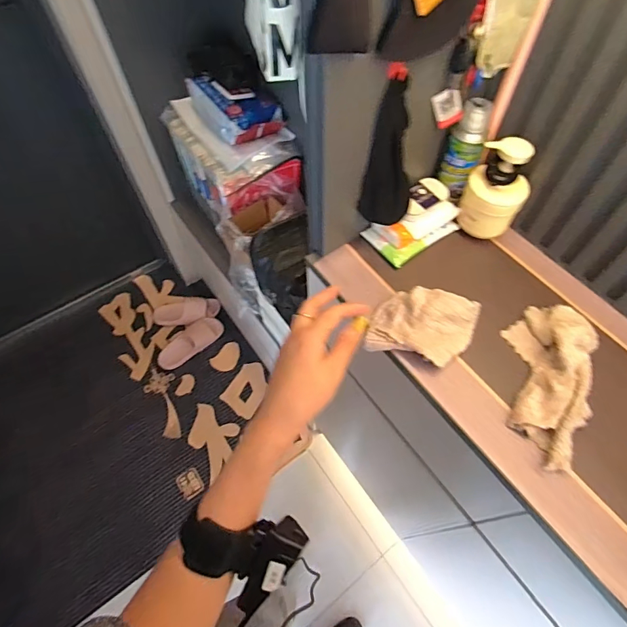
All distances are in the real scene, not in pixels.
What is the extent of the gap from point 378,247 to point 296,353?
28.4 centimetres

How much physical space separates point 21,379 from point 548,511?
5.460 feet

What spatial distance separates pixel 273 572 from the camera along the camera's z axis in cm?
33.6

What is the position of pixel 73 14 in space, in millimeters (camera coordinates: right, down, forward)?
(-507, -636, 867)

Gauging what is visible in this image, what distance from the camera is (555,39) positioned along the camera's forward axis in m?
0.420

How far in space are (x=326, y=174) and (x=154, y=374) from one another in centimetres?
128.7

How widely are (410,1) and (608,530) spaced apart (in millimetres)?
534

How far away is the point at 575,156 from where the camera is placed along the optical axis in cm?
47.3

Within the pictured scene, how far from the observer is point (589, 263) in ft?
1.759

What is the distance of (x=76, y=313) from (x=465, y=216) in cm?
153.0

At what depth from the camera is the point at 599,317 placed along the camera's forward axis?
52.2 cm

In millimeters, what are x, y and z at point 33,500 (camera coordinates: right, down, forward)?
(-891, 591, 1394)

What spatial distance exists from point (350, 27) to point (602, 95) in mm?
291

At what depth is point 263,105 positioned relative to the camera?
97.5 cm

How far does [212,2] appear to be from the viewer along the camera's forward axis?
3.033 feet

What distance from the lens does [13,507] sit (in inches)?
54.20

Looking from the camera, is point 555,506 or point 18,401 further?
point 18,401

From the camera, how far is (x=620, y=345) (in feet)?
1.659

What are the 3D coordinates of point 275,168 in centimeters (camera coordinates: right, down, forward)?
(-9.2, -35.3, 98.6)

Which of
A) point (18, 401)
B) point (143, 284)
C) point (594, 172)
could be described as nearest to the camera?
point (594, 172)

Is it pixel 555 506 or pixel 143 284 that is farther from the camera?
pixel 143 284

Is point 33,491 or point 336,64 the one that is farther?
point 33,491

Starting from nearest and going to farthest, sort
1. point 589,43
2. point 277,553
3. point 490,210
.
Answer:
point 277,553, point 589,43, point 490,210
